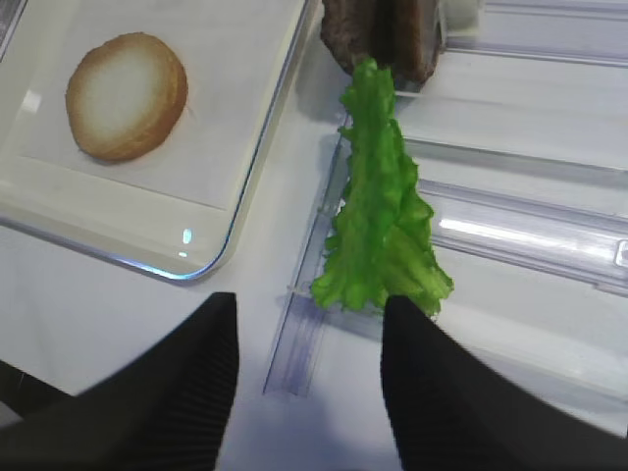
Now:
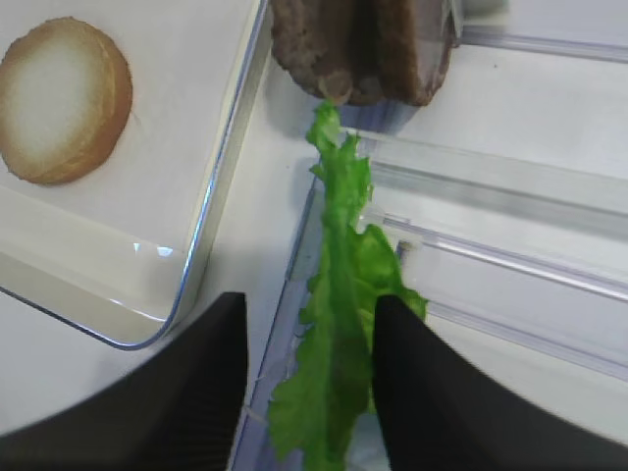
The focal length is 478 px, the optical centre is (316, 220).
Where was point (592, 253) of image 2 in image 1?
[544, 191]
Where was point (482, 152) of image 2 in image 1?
[463, 124]
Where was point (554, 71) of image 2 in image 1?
[513, 67]
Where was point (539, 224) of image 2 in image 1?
[506, 172]
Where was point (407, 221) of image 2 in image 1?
hidden
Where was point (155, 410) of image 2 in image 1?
on the gripper
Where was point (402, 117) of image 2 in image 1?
[402, 104]
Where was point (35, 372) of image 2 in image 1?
[86, 319]
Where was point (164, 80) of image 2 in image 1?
[215, 81]
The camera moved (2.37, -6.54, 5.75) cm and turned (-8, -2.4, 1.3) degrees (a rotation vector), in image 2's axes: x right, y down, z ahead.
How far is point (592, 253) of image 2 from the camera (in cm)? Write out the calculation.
Match in image 1: (544, 191)
Lens distortion: small
With the camera's turn undone = (544, 191) rotated by (8, 2.4, -1.3) degrees = (572, 116)
Shift in y = 116 − 253 = -137 px
Pixels from centre = 116 − 220 = -104 px
Depth = (focal length × move down − pixels from centre × move ahead) / shift = (478 × (-6.54) − (-104) × 5.75) / (-137) = (-3126.12 − (-598)) / (-137) = -2528.12 / (-137) = 18.5 cm
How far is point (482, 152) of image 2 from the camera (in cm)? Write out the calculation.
Match in image 1: (463, 124)
Lens distortion: small
With the camera's turn undone = (463, 124) rotated by (8, 2.4, -1.3) degrees = (489, 46)
Shift in y = 46 − 152 = -106 px
Pixels from centre = 46 − 220 = -174 px
Depth = (focal length × move down − pixels from centre × move ahead) / shift = (478 × (-6.54) − (-174) × 5.75) / (-106) = (-3126.12 − (-1000.5)) / (-106) = -2125.62 / (-106) = 20.1 cm
